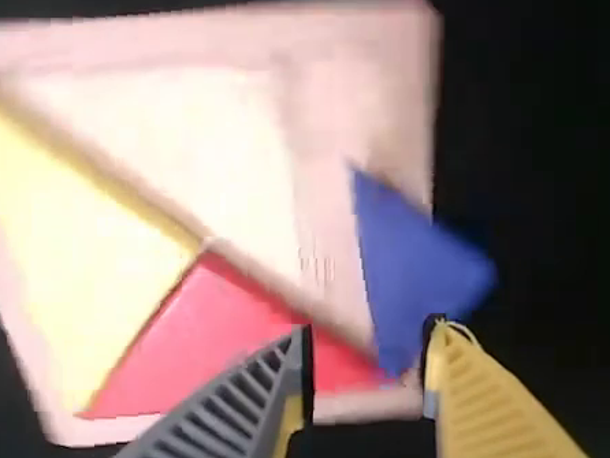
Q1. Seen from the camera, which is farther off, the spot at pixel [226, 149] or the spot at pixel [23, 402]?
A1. The spot at pixel [23, 402] is farther.

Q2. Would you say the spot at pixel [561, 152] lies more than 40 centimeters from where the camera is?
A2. no

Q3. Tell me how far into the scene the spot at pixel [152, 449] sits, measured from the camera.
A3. About 9.3 centimeters from the camera.

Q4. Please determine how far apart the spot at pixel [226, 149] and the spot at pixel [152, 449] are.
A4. Roughly 8.2 centimeters in a straight line.

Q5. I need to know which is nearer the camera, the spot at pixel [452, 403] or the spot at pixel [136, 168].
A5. The spot at pixel [452, 403].

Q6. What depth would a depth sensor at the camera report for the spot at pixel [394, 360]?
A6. Approximately 17.1 centimeters.

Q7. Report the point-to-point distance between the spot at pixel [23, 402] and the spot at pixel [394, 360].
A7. Straight line: 11.5 centimeters.

